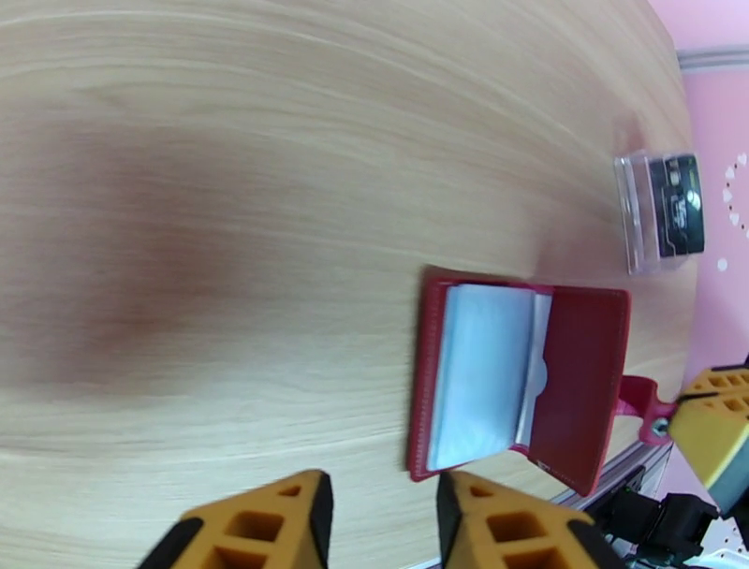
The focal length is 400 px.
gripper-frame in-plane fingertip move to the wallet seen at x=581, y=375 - 0.11 m right, then 0.04 m down.
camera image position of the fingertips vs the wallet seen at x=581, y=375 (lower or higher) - Lower.
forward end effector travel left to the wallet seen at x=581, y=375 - 0.08 m.
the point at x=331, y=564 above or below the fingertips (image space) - Below.
